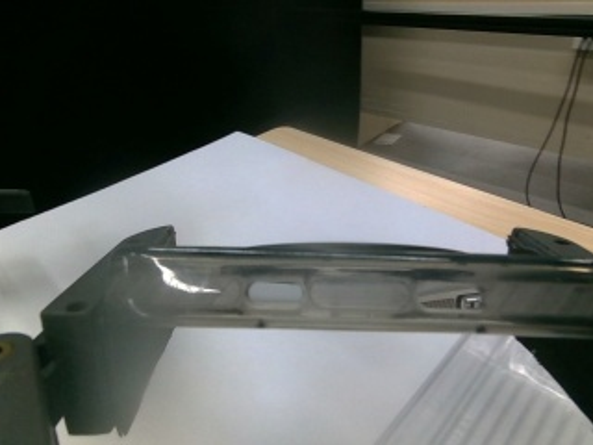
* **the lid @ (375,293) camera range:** 7 cm.
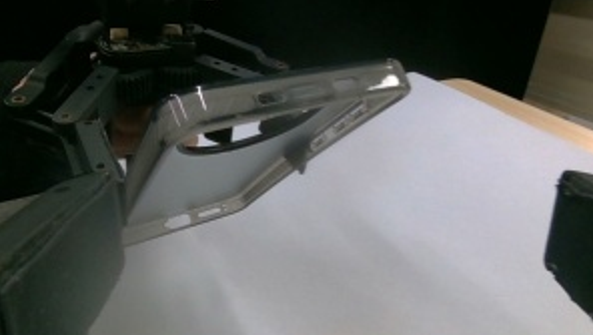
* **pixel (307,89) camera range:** 11 cm.
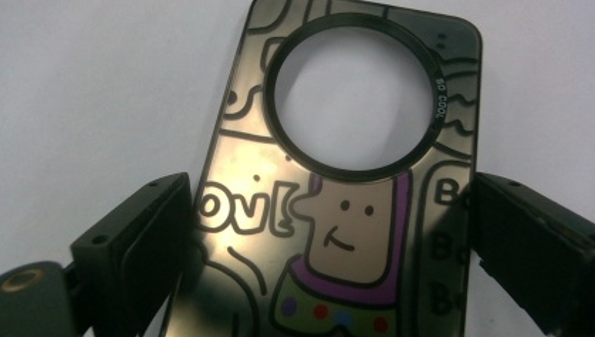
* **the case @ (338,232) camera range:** 9 cm.
